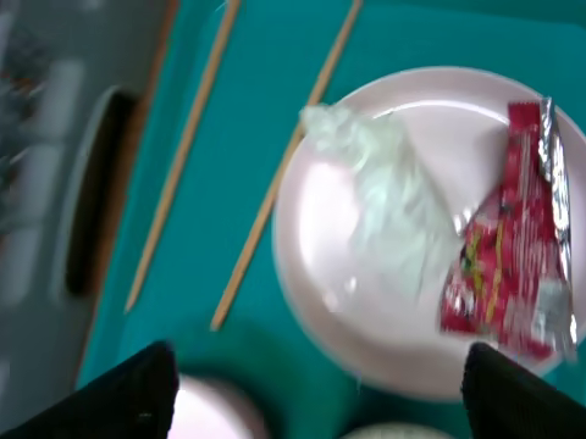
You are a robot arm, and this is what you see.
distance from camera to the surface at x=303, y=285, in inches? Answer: The camera is 10 inches from the surface at x=303, y=285.
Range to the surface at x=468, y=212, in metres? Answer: The surface at x=468, y=212 sits about 0.23 metres away.
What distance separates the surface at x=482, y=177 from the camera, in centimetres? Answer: I'd estimate 23 centimetres.
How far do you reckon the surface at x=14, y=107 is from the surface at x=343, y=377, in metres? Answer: Approximately 0.25 metres.
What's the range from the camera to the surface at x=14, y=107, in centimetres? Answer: I'd say 23 centimetres.
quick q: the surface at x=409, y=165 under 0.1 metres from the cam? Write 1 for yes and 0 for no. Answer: 0
